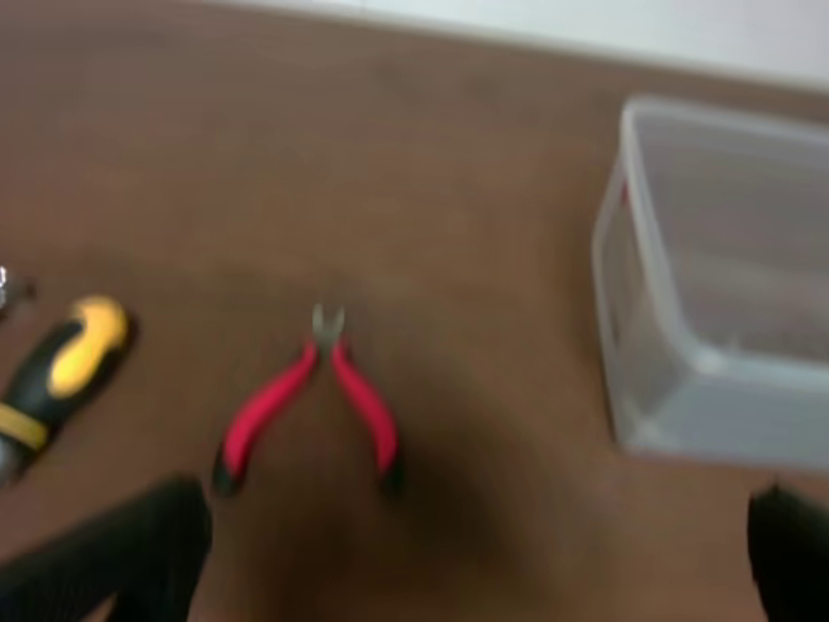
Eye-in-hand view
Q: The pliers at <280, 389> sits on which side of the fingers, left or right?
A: left
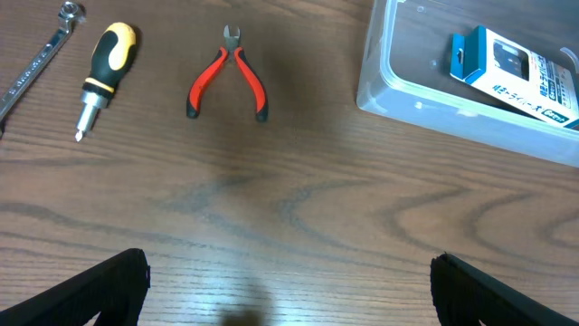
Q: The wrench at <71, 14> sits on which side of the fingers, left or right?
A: left
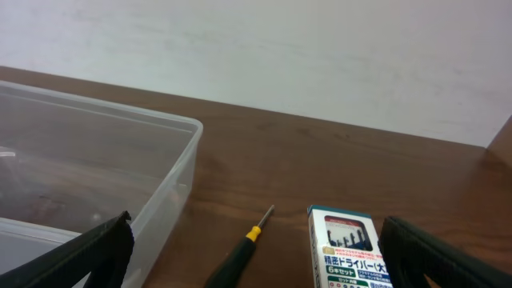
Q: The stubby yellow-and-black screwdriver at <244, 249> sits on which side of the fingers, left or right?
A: left
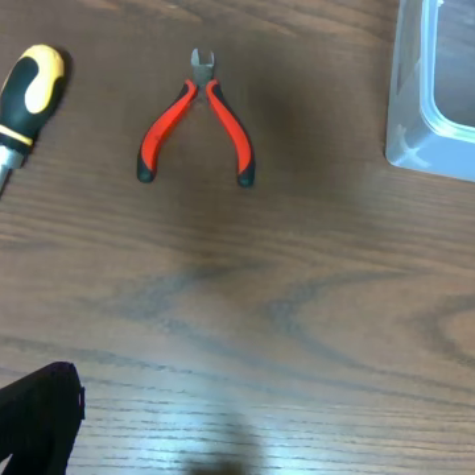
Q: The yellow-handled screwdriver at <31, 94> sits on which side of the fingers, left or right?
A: left
